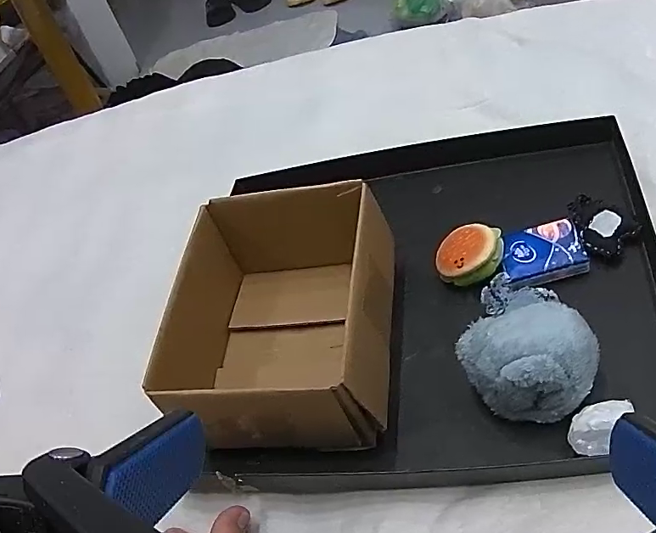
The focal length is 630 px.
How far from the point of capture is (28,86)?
1621 mm

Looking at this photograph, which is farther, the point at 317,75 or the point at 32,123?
the point at 32,123

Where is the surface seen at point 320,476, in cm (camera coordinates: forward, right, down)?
(43.2, -0.8, 14.8)

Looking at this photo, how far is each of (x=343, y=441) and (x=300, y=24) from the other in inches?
70.02

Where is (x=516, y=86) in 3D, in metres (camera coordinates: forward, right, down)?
(0.706, 0.220, -0.214)

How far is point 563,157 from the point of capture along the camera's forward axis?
583 mm

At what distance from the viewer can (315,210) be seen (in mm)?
534

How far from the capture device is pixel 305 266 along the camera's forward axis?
57.5 cm

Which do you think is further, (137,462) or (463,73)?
(463,73)

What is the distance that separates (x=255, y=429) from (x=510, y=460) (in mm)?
180

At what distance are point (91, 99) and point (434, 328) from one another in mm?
1261

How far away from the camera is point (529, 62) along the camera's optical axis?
28.83 inches

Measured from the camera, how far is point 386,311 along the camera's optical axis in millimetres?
487

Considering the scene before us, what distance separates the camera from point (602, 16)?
0.750 m

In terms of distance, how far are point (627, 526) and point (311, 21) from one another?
74.14 inches

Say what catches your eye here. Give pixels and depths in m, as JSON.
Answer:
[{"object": "blue plush", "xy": [529, 366], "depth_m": 0.381}, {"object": "cardboard box", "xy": [274, 323], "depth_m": 0.551}]

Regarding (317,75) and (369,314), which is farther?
(317,75)

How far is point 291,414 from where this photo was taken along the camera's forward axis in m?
0.414
